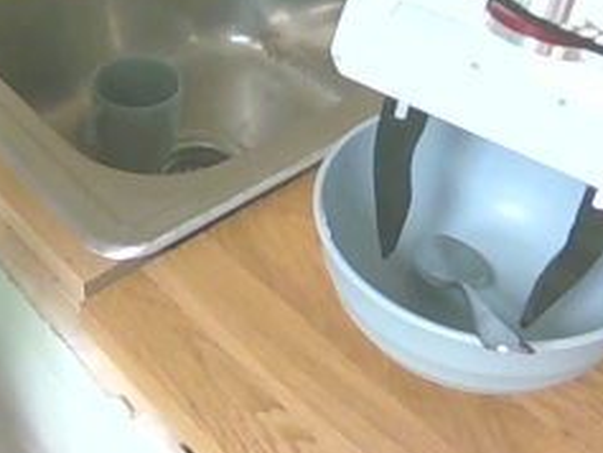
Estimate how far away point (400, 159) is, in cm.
53.1
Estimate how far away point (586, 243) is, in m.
0.48
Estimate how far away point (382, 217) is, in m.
0.55
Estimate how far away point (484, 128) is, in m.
0.49
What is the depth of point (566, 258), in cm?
49.1
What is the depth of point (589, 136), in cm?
46.0
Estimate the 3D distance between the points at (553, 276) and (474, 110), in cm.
9.3
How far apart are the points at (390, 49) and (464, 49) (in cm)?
3.9
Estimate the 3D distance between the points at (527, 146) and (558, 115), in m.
0.02
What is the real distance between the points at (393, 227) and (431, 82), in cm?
9.3
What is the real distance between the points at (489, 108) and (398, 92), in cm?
4.9
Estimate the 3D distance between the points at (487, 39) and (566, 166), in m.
0.07
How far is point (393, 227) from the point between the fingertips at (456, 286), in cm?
4.7
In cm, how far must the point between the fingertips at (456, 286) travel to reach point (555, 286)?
6.2
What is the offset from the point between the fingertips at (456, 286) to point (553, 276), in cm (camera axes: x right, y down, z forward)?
3.7, -1.5, -4.8
